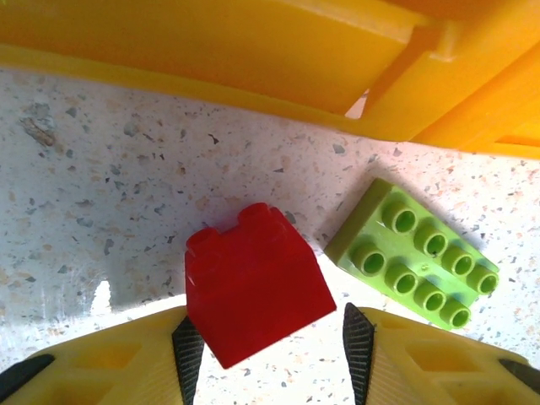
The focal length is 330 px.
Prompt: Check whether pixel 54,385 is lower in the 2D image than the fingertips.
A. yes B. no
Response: A

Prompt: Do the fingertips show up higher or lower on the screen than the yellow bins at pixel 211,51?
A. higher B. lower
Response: B

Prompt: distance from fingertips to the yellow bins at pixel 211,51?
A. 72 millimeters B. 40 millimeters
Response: A

